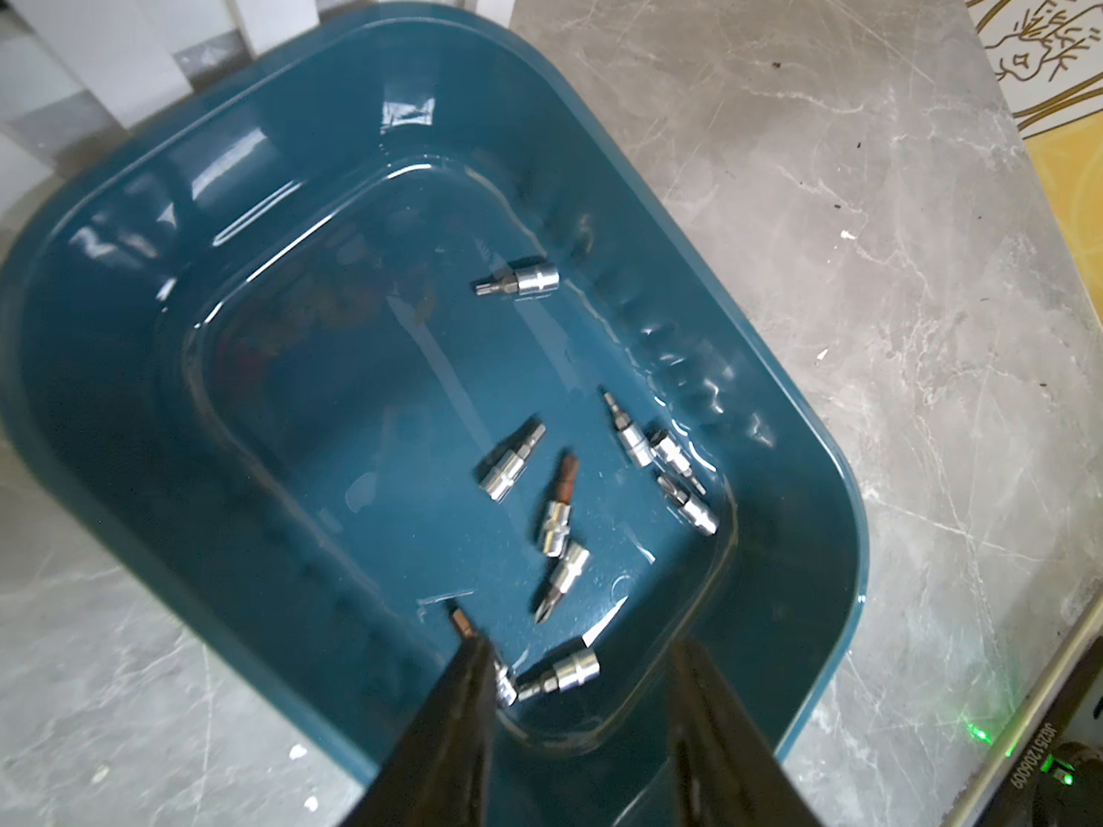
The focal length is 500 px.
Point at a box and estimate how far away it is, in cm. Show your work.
Position in the image: (89, 354)
Edges: (206, 642), (702, 260)
Span in the image = √((702 - 206)² + (642 - 260)²) = 626 px
Actual span ≈ 16.7 cm
Depth = focal length × actual span / span in the image = 500 × 16.7 / 626 = 13.3 cm
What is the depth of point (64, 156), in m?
0.121
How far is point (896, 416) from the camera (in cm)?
28.4
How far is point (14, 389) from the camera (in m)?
0.106
